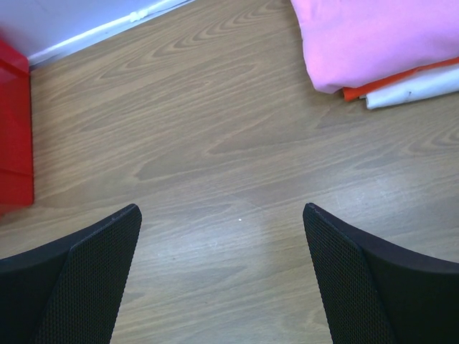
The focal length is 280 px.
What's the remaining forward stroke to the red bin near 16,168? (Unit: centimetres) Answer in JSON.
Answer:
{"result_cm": 18.3}
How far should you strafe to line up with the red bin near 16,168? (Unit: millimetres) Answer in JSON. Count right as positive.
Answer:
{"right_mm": -299}
